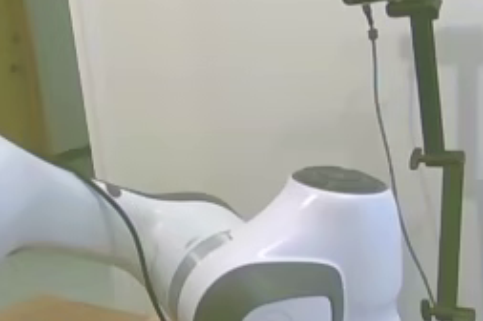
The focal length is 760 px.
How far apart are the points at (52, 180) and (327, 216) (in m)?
0.194
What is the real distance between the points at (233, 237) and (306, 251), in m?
0.050
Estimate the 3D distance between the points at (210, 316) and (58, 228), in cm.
13.6
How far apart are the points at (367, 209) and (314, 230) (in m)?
0.040
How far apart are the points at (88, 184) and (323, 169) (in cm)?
17.3
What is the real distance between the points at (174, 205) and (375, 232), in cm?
15.7
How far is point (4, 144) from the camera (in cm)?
45.4
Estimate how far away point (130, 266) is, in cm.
60.5
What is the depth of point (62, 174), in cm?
55.3
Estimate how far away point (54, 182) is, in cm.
54.2
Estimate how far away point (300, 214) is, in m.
0.519
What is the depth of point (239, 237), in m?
0.521
